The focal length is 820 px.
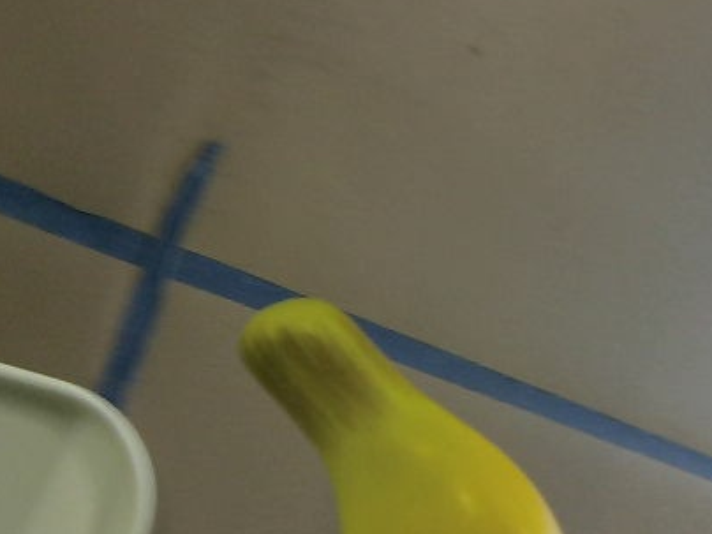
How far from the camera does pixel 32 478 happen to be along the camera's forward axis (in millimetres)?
235

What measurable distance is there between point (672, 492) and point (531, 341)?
0.344 ft

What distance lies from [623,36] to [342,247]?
14.8 centimetres

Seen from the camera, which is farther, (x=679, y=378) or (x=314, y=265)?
(x=679, y=378)

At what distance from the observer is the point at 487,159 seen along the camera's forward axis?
29.6cm

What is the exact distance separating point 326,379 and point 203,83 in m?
0.144

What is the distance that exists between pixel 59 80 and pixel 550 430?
0.700 ft

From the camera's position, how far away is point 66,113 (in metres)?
0.235

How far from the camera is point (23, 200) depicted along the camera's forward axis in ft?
0.760

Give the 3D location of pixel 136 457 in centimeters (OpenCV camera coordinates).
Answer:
(-6.2, 5.4, 24.0)

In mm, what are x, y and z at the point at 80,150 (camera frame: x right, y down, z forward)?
(-78, -33, 237)

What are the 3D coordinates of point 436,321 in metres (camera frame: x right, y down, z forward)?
(0.029, 0.019, 0.291)

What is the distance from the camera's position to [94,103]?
238 mm

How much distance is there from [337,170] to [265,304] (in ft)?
0.163

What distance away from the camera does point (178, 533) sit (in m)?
0.257

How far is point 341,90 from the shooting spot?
0.884 ft

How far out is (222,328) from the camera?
25.8cm

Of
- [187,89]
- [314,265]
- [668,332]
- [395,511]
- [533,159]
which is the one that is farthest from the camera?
[668,332]

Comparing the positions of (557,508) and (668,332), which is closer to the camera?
(557,508)

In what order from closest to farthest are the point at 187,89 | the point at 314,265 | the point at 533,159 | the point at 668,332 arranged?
the point at 187,89 → the point at 314,265 → the point at 533,159 → the point at 668,332

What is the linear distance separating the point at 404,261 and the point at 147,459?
10.4 cm

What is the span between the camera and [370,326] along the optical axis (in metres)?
0.280
